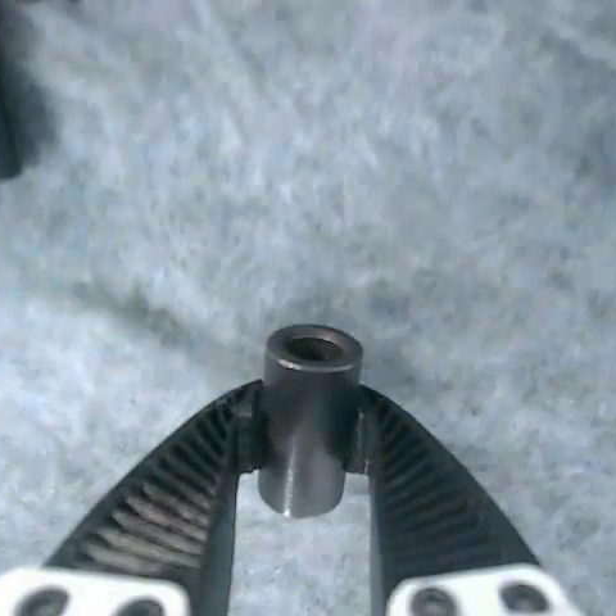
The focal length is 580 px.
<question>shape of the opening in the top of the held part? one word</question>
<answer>Round</answer>
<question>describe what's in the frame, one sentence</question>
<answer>A two-finger gripper with black ribbed fingers holds a dark metal cylinder with a hole in its end, over a mottled pale blue-grey surface.</answer>
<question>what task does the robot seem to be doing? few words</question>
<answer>Picking up or placing a part</answer>
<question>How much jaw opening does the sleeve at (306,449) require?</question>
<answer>The sleeve at (306,449): about 0.018 m.</answer>
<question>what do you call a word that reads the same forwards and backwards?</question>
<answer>A palindrome</answer>
